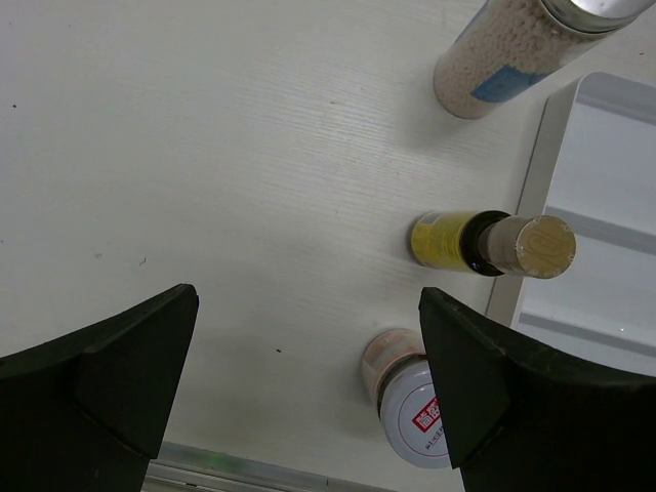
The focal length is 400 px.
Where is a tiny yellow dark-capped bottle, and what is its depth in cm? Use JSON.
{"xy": [490, 243], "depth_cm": 19.1}
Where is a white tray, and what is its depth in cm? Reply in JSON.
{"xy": [590, 176], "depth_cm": 32.1}
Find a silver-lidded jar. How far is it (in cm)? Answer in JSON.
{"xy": [516, 41], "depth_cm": 20.8}
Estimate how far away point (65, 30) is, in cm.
30.2
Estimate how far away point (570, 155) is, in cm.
32.0
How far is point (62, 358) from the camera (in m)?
0.08
